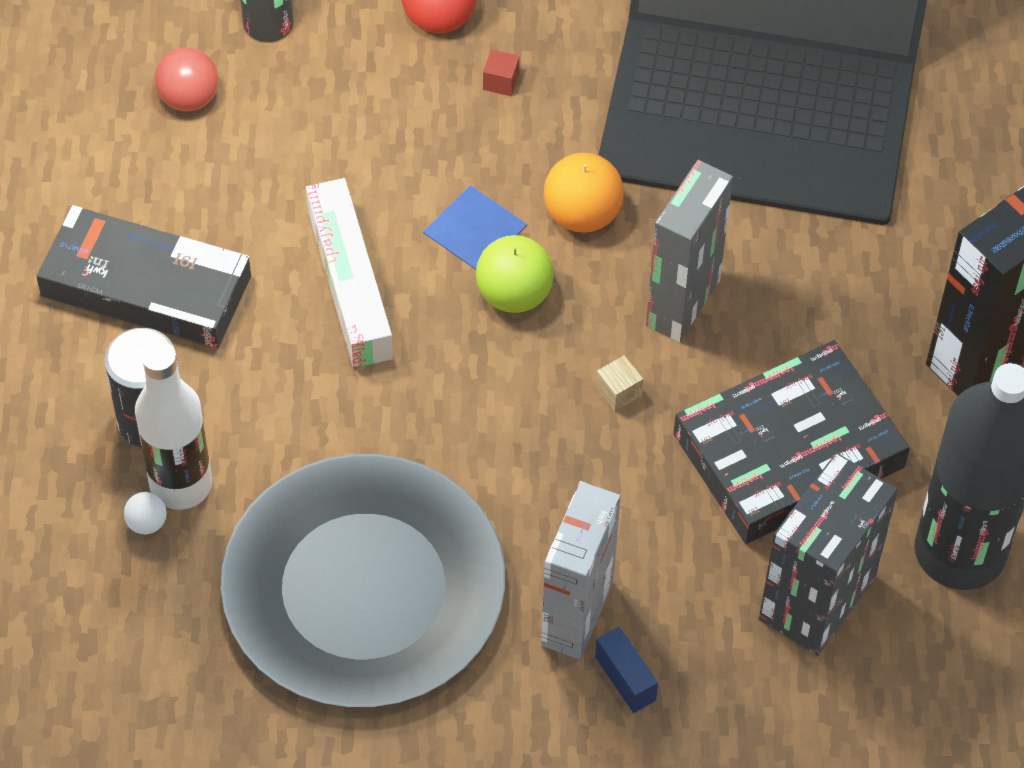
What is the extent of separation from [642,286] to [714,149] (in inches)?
6.97

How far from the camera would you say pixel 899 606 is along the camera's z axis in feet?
9.074

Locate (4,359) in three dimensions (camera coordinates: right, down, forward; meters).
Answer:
(-0.497, -0.024, 2.895)

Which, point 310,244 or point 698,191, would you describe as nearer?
point 698,191

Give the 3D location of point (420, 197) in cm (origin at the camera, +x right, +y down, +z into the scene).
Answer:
(-9.3, -18.9, 299.9)

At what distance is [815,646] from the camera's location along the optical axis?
8.942 feet

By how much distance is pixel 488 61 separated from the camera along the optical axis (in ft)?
10.007

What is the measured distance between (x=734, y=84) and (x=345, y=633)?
73.6cm

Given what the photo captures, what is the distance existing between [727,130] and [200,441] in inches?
26.24

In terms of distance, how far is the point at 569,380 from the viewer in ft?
9.479

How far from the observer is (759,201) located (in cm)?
299.2

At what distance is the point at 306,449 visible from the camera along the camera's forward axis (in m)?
2.846

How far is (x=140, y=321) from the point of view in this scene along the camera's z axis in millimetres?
2909

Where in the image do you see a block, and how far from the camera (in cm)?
(626, 669), 268.6 cm

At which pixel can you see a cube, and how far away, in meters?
[501,72], 3.043 meters

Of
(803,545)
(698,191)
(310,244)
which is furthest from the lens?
(310,244)

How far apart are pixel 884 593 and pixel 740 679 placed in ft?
0.541

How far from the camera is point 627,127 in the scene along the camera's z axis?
303.2 centimetres

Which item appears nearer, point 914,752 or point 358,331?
point 914,752
